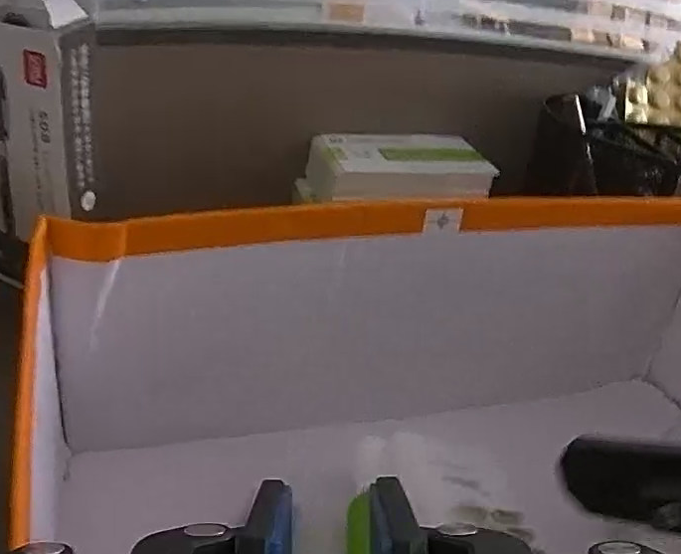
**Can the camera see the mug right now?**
No.

**How far into the scene is the orange-rimmed white box @ x=582, y=214, counting from the camera?**
Approx. 11.1 in.

**Distance of the point at x=18, y=179 relative to the point at x=572, y=345?**
Approx. 10.5 in.

